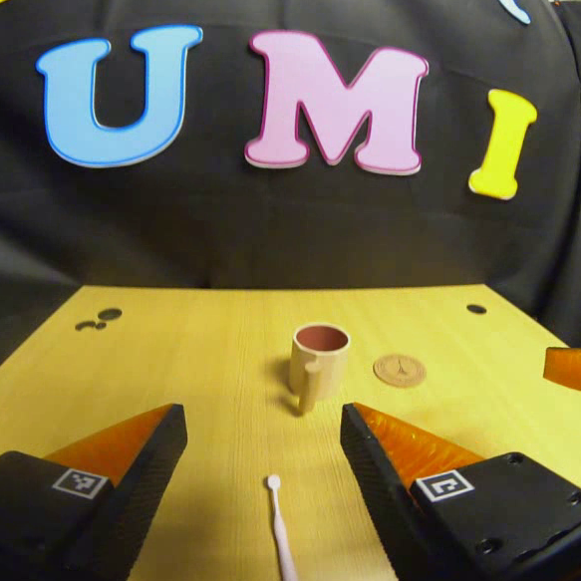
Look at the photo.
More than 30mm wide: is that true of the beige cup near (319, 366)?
Yes

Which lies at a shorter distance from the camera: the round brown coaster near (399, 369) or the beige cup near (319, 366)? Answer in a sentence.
Measured from the camera, the closer of the round brown coaster near (399, 369) and the beige cup near (319, 366) is the beige cup.

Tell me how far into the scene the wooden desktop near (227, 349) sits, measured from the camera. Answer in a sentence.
Seen from the camera, the wooden desktop near (227, 349) lies at a depth of 516mm.

